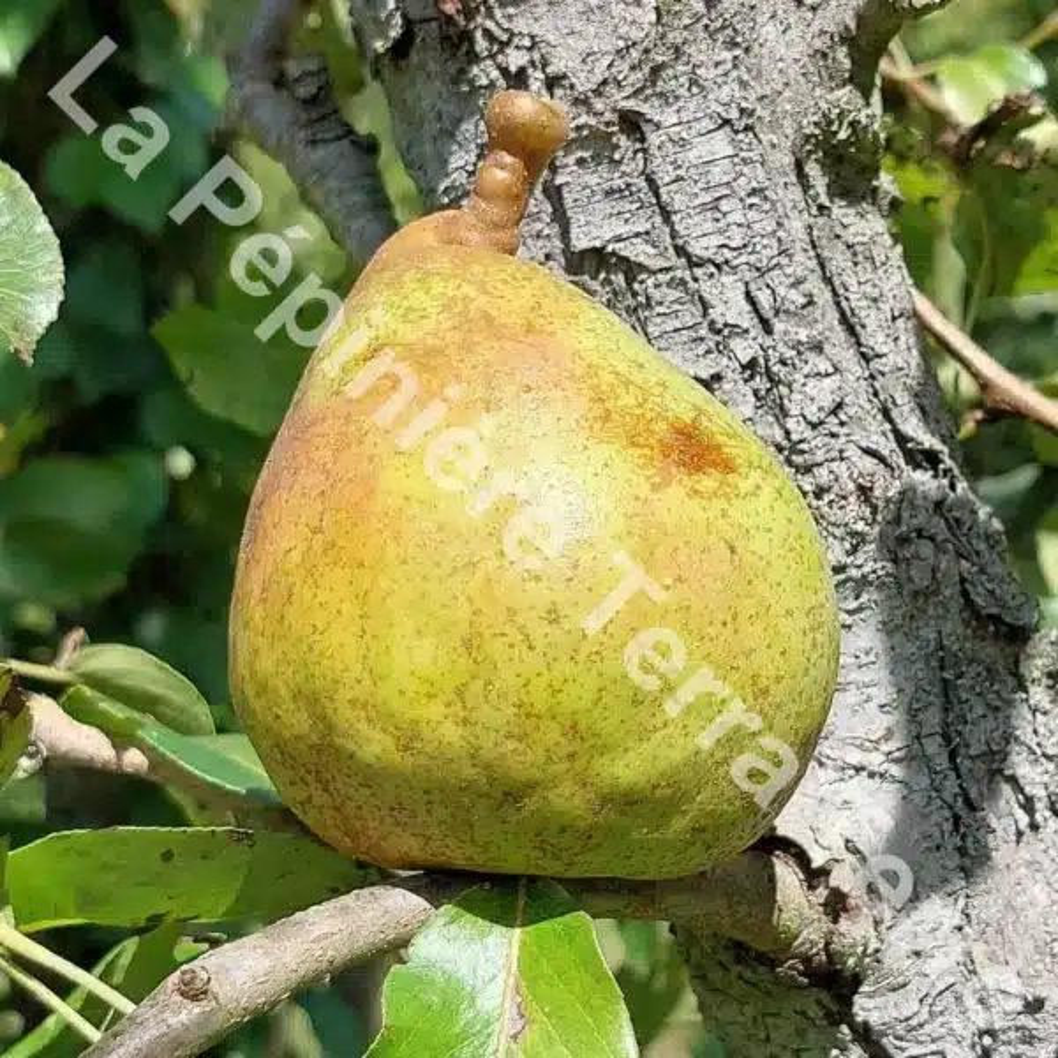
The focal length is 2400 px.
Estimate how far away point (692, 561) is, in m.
0.29
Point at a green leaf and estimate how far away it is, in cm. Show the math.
Pixel: (170, 877)
Opposite edges: (7, 880), (367, 870)
Apparent size = √((367 − 7)² + (880 − 870)²) = 360 px
Real size ≈ 5.0 cm
Depth = focal length × real size / apparent size = 2400 × 5.0 / 360 = 33.3 cm
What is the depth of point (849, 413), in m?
0.36
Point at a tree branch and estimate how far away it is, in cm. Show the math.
Pixel: (76, 743)
Opposite edges: (32, 723), (149, 774)
Apparent size = √((149 − 32)² + (774 − 723)²) = 128 px
Real size ≈ 1.9 cm
Depth = focal length × real size / apparent size = 2400 × 1.9 / 128 = 35.6 cm
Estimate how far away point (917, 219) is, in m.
0.49
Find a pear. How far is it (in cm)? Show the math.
Pixel: (522, 573)
Opposite edges: (411, 224), (623, 875)
Apparent size = √((623 − 411)² + (875 − 224)²) = 685 px
Real size ≈ 8.4 cm
Depth = focal length × real size / apparent size = 2400 × 8.4 / 685 = 29.4 cm
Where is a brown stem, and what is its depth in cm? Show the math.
Pixel: (494, 182)
Opposite edges: (378, 267), (556, 104)
Apparent size = √((556 − 378)² + (267 − 104)²) = 241 px
Real size ≈ 3.3 cm
Depth = focal length × real size / apparent size = 2400 × 3.3 / 241 = 32.9 cm
